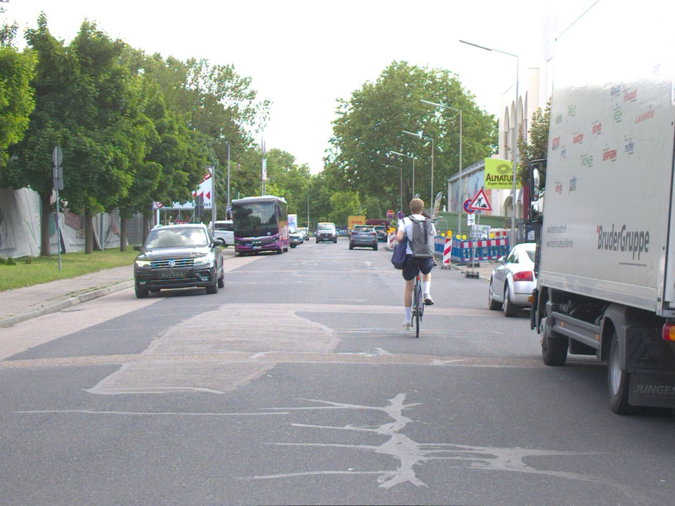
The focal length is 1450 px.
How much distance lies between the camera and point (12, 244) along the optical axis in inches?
2101

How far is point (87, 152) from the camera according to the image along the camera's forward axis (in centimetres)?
5183

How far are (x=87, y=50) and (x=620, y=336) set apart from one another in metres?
42.5

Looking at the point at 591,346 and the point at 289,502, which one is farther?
the point at 591,346

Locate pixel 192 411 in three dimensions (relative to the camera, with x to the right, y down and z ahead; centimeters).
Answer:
(-117, 127, 1163)

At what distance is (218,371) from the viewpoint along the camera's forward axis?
14665mm

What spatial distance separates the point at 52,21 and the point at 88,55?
221 centimetres

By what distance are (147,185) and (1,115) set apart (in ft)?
71.3

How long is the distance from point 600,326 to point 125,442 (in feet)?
16.1

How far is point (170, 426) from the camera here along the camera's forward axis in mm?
10735

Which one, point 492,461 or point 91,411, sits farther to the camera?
point 91,411

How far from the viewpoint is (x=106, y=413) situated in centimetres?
1159

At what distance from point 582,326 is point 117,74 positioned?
4265 cm

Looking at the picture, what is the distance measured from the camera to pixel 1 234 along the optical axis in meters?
52.5

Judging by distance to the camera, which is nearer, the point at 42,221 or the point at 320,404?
the point at 320,404

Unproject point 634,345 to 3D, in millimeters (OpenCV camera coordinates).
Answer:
(2353, 726, 11427)

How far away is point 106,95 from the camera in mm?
53052

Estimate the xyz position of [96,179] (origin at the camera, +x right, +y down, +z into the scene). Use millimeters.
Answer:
(-8717, -2632, 52302)

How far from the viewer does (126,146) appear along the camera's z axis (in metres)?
52.8

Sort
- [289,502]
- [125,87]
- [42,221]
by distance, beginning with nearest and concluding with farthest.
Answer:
[289,502] → [125,87] → [42,221]

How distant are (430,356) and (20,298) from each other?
1609cm

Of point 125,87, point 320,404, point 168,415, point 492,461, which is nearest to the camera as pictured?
point 492,461

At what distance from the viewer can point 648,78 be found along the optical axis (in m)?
10.9
